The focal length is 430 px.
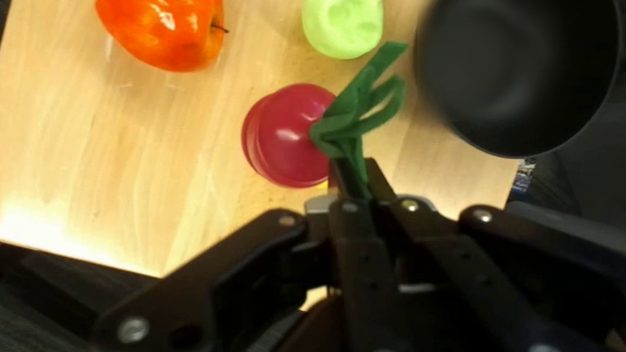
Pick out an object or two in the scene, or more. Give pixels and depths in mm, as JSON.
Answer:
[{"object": "red radish toy", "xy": [289, 140], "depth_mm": 196}]

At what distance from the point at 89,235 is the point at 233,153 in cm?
13.5

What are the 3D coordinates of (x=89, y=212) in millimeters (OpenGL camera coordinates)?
(-182, -30, -341)

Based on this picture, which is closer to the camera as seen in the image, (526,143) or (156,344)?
(156,344)

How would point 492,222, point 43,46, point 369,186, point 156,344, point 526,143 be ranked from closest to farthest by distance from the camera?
1. point 156,344
2. point 492,222
3. point 369,186
4. point 43,46
5. point 526,143

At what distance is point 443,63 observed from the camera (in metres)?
0.393

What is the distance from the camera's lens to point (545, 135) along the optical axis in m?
0.377

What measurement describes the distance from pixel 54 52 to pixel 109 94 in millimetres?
49

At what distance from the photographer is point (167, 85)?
1.120 ft

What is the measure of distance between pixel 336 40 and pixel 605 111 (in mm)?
1284

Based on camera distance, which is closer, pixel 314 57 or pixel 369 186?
pixel 369 186

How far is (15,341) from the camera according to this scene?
103.6 cm

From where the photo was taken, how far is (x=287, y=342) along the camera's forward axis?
8.1cm

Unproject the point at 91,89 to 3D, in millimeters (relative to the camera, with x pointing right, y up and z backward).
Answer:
(-174, 68, -329)

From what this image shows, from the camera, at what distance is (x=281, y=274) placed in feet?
0.399

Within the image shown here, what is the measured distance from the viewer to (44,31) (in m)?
0.316

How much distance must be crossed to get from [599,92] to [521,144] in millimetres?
72

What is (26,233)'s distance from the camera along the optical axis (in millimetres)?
333
